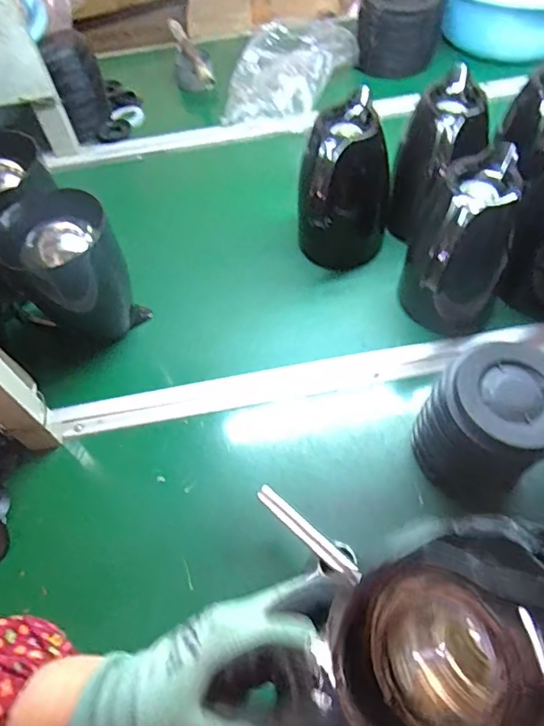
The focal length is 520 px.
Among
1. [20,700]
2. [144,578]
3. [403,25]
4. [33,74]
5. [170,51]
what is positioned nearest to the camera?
[20,700]

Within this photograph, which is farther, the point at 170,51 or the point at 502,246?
the point at 170,51

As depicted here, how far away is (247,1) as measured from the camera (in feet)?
4.872

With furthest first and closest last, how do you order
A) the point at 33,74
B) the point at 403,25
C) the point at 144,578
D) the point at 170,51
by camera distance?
the point at 170,51 → the point at 403,25 → the point at 33,74 → the point at 144,578

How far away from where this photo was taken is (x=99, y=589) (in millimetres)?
550

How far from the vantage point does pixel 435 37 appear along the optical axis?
1009 millimetres

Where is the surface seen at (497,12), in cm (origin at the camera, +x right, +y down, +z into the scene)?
(41.9, -65.1, 96.0)

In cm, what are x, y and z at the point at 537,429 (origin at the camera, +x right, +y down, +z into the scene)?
(24.1, 6.1, 47.0)

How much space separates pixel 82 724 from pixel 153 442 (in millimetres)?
390

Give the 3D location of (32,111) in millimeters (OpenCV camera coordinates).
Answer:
(-405, -426, 874)

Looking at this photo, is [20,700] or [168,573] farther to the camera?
[168,573]

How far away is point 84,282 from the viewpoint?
63.9 centimetres

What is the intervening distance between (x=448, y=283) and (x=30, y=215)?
0.501 meters

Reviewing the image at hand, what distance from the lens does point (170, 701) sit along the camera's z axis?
0.247 meters

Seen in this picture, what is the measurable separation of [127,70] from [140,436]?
81.1cm

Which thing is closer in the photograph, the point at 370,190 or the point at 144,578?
the point at 144,578

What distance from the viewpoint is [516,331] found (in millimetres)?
693

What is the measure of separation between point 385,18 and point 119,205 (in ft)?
2.022

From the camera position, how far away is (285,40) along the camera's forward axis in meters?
1.075

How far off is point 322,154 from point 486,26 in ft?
2.095

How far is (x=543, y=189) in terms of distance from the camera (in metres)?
0.614

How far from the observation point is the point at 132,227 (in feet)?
3.451

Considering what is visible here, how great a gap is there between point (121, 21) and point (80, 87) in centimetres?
79.5
